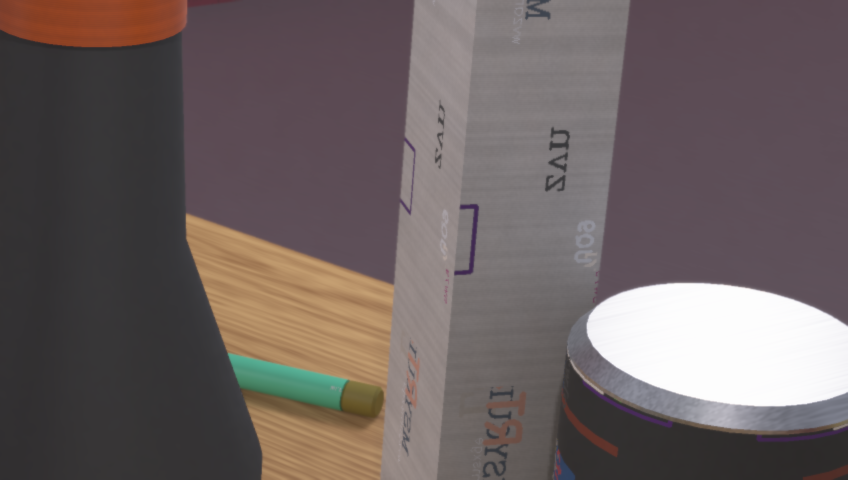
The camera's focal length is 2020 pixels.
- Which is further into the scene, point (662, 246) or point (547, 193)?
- Point (662, 246)
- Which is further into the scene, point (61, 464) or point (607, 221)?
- Point (607, 221)
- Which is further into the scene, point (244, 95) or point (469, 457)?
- Point (244, 95)
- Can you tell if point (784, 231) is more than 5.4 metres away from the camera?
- No
